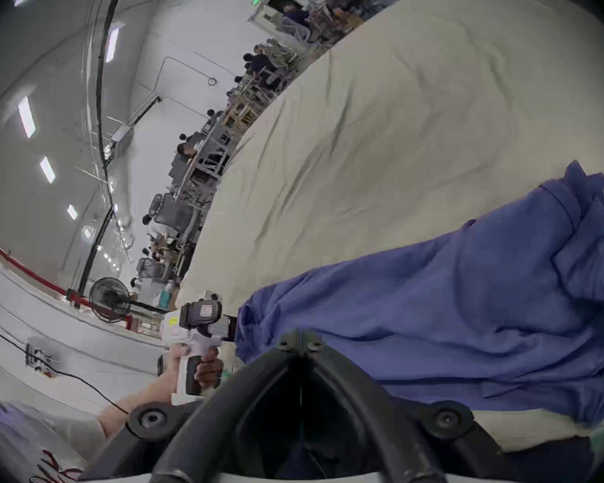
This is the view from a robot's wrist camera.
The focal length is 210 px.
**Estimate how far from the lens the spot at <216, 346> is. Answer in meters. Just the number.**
0.339

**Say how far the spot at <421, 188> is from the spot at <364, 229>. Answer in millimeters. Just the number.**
92

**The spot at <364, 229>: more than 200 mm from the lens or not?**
Yes.

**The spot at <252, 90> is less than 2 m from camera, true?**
No.

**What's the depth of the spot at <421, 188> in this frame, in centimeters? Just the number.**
22.4

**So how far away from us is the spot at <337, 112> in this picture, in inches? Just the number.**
17.8

